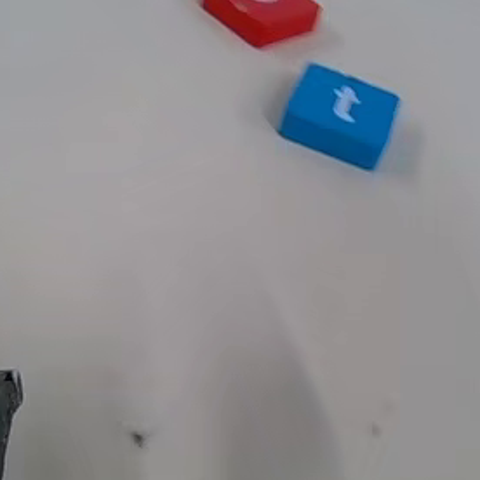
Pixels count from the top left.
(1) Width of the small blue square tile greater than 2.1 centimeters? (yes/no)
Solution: yes
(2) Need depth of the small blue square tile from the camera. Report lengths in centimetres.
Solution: 22.2
